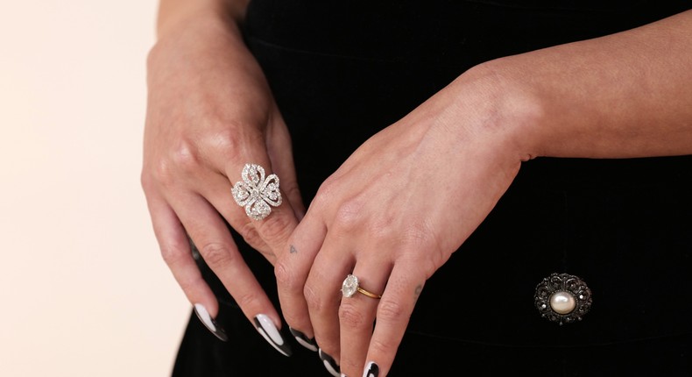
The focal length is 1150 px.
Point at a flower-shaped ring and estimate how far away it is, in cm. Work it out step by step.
Pixel: (257, 192)
Endpoints: (249, 164), (264, 217)
Apparent size = √((264 − 249)² + (217 − 164)²) = 55 px
True size ≈ 2.7 cm
Distance = focal length × true size ÷ apparent size = 1150 × 2.7 ÷ 55 = 56.5 cm
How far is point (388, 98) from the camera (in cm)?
59.0
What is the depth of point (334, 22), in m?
0.606
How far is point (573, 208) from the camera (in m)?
0.557
